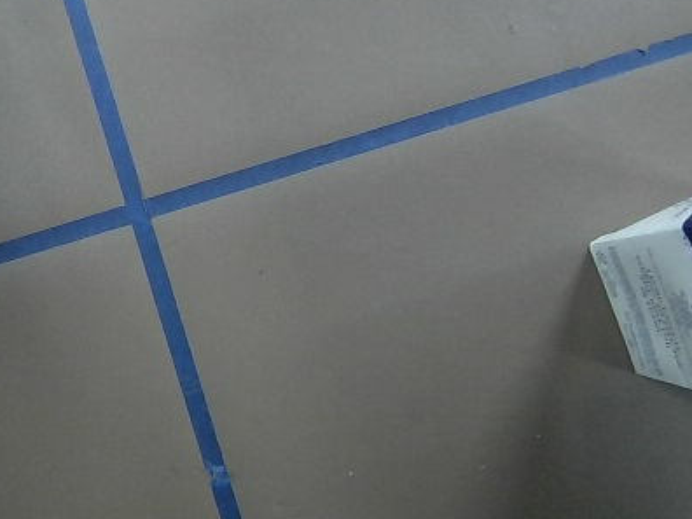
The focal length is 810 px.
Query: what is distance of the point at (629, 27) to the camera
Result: 40.4 cm
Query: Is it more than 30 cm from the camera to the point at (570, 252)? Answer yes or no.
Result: Yes
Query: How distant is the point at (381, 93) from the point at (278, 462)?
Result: 18.8 cm
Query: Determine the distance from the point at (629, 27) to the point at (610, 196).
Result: 8.7 cm
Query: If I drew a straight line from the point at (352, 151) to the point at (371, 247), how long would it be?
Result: 4.9 cm
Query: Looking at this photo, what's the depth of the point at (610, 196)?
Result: 40.2 cm
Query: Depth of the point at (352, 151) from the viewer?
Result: 40.3 cm
